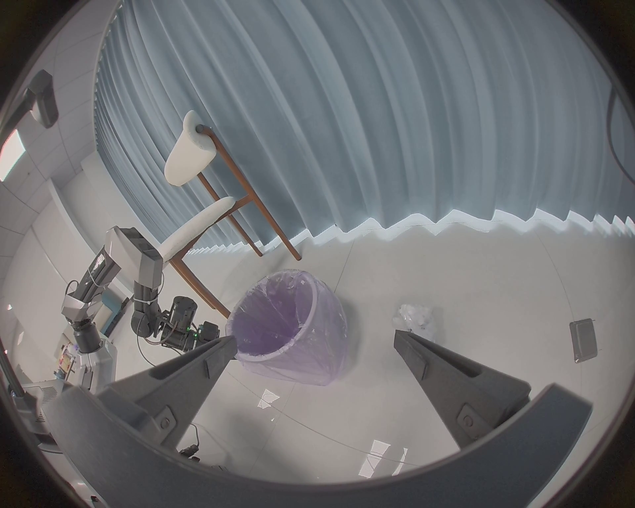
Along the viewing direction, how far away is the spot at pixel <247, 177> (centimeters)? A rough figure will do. The spot at pixel <247, 177> sits about 79 cm away.
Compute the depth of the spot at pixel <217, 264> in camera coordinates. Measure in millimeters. The spot at pixel <217, 264> sits about 1321 mm away.
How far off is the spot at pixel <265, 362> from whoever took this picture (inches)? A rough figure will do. Roughly 10 in.
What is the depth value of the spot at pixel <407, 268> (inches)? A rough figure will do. Maybe 22 in.
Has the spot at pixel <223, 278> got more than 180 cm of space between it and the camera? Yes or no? no
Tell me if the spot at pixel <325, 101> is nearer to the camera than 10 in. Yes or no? no
